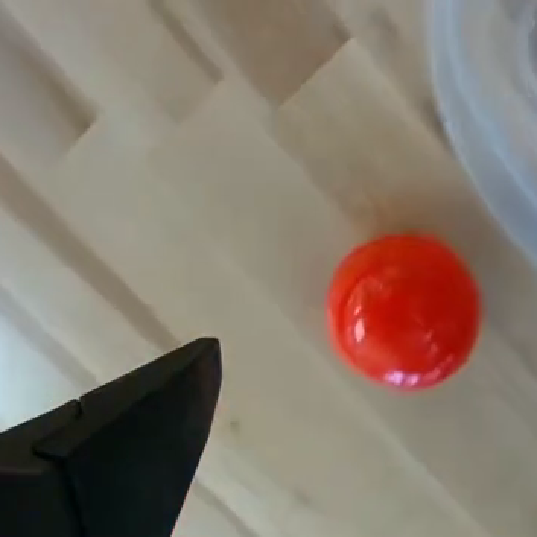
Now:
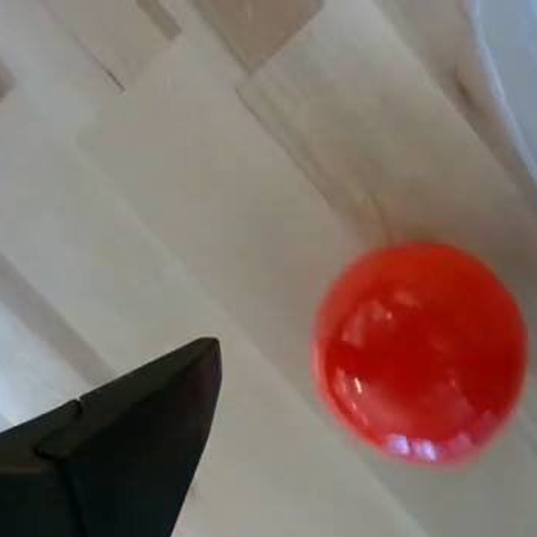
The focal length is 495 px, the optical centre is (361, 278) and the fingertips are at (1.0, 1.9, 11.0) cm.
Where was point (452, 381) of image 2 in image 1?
[427, 335]
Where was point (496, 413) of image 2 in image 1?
[459, 355]
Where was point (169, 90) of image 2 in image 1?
[214, 121]
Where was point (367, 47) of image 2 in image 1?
[363, 90]
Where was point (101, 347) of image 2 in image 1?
[163, 316]
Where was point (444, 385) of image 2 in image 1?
[422, 338]
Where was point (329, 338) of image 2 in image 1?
[340, 306]
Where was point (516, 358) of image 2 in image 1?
[473, 318]
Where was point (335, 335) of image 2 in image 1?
[344, 305]
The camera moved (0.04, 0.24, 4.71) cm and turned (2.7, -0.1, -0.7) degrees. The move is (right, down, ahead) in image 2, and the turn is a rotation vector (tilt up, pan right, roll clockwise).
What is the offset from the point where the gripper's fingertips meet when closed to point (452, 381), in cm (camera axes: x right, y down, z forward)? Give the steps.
Match in image 1: (427, 335)
Lens distortion: small
Without the rotation = (427, 335) rotated by (-2.7, 0.1, 0.7) degrees = (427, 360)
Disparity in x = 427 − 452 = -25 px
Pixels from centre = 427 − 361 = 66 px
Depth = (focal length × move right − pixels from centre × move ahead) ÷ disparity = (495 × 0.04 − 66 × 4.71) ÷ (-25) = (19.8 − 310.86) ÷ (-25) = -291.06 ÷ (-25) = 11.6 cm
Right of the camera = (x − centre x) × depth ÷ focal length = (452 − 361) × 11.6 ÷ 495 = 2.1 cm
Down from the camera = (y − centre y) × depth ÷ focal length = (381 − 278) × 11.6 ÷ 495 = 2.4 cm
Offset = (right, down, depth) − fingertips = (2.1, 2.4, 11.6) − (1.0, 1.9, 11.0) = (1.1, 0.5, 0.6) cm
Between the fingers? yes
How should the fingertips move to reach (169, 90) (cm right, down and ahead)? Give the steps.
Match in image 1: (214, 121)
Lens distortion: small
Without the rotation = (214, 121) rotated by (-2.7, 0.1, 0.7) degrees = (219, 145)
Disparity in y = 145 − 90 = 55 px
Pixels from centre = 145 − 278 = -133 px
Depth = (focal length × move down − pixels from centre × move ahead) ÷ disparity = (495 × 0.24 − (-133) × 4.71) ÷ 55 = (118.8 − (-626.43)) ÷ 55 = 745.23 ÷ 55 = 13.5 cm
Right of the camera = (x − centre x) × depth ÷ focal length = (169 − 361) × 13.5 ÷ 495 = -5.2 cm
Down from the camera = (y − centre y) × depth ÷ focal length = (90 − 278) × 13.5 ÷ 495 = -5.1 cm
Offset = (right, down, depth) − fingertips = (-5.2, -5.1, 13.5) − (1.0, 1.9, 11.0) = (-6.2, -7.0, 2.5) cm
Between the fingers? no
